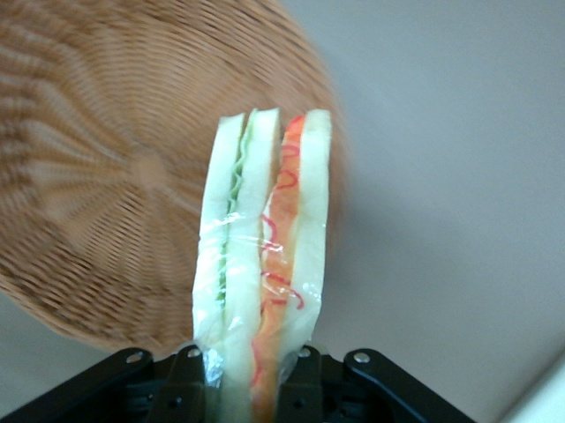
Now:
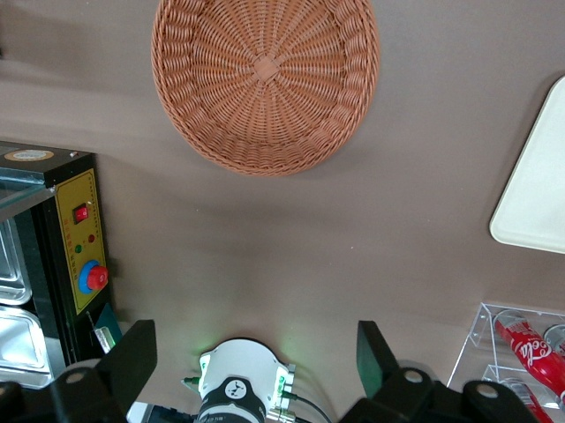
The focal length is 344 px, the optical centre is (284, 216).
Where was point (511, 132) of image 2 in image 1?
[497, 388]
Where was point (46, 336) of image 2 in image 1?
out of view
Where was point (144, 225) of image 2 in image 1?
out of view
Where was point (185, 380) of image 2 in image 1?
out of view
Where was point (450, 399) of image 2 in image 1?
on the gripper
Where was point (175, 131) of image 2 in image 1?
out of view
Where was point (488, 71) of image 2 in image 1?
[489, 294]
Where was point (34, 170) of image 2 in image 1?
out of view
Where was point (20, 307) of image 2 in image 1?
out of view
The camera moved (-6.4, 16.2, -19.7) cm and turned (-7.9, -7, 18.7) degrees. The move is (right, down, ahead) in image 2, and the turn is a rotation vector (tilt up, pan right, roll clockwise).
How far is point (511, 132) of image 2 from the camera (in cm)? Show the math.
Match in image 1: (497, 388)
Lens distortion: small
Corrected for the turn = (497, 388) rotated by (7.9, 7, -18.7) degrees = (588, 260)
Disparity in y = 260 − 132 = 128 px
Pixels from centre = 260 − 216 = 44 px
Depth = (focal length × move down − pixels from centre × move ahead) ÷ disparity = (344 × 16.2 − 44 × (-19.7)) ÷ 128 = (5572.8 − (-866.8)) ÷ 128 = 6439.6 ÷ 128 = 50.3 cm
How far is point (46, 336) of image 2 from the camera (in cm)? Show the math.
Match in image 1: out of view, so can't triangulate
Estimated depth ≈ 57.8 cm
